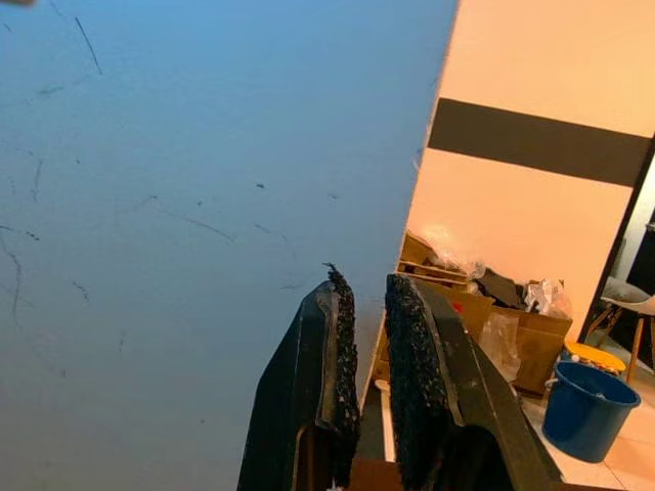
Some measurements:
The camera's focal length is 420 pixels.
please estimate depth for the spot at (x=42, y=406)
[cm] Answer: 17.8 cm
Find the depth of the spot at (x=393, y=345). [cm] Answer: 9.1 cm
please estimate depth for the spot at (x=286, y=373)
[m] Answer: 0.075 m
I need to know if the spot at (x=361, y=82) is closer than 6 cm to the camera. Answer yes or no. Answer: No
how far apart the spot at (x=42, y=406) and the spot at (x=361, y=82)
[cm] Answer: 18.7 cm
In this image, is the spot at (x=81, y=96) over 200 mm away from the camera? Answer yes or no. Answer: No
